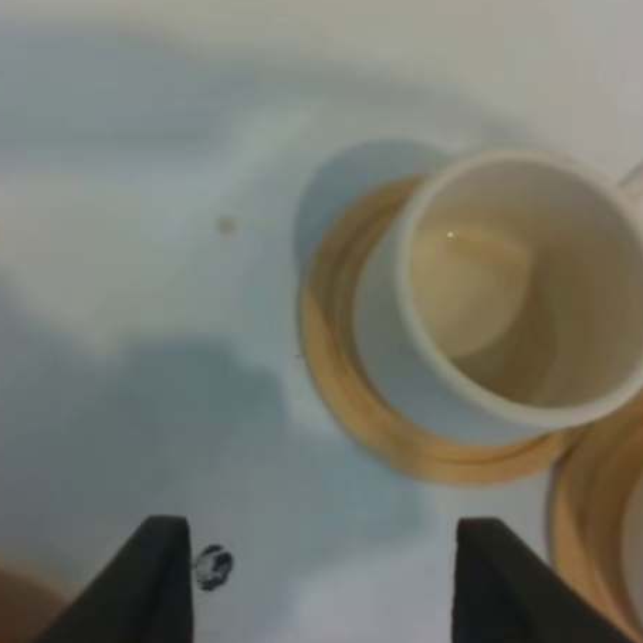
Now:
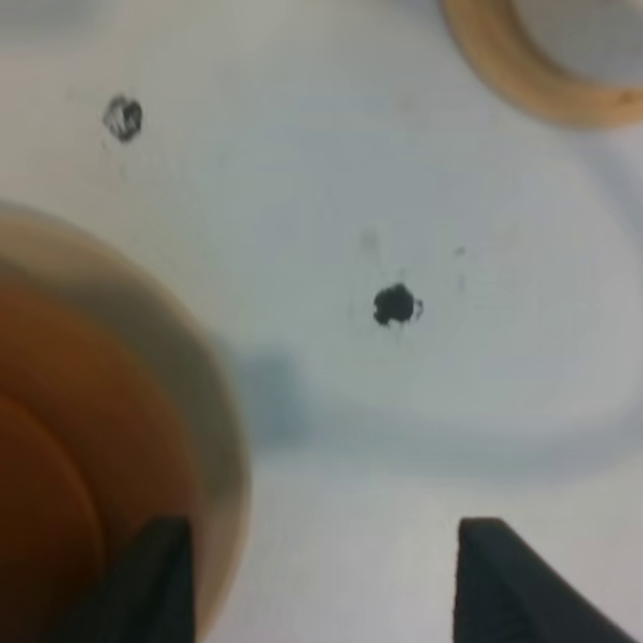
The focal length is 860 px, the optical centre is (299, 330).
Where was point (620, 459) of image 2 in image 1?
out of view
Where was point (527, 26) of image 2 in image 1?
[635, 597]
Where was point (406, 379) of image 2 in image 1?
out of view
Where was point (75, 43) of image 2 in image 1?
[194, 480]
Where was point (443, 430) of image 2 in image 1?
out of view
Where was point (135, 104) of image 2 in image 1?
[229, 554]
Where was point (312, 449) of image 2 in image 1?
out of view
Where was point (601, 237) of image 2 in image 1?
out of view
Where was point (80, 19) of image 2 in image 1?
[206, 459]
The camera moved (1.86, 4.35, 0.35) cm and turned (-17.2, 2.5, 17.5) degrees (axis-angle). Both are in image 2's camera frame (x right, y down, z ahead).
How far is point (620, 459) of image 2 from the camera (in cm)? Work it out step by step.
In image 1: out of view, so can't triangulate
Depth by eye ≈ 20.5 cm
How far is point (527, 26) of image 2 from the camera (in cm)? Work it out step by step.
In image 1: (635, 597)
Lens distortion: small
With the camera's turn undone = (635, 597) rotated by (17.2, -2.5, -17.5) degrees = (607, 231)
Shift in y = 231 - 26 = 205 px
Pixels from centre = 231 - 330 = -99 px
Depth = (focal length · move down - pixels from centre · move ahead) / shift = (860 · 4.35 - (-99) · 0.35) / 205 = (3741 - (-34.65)) / 205 = 3775.65 / 205 = 18.4 cm
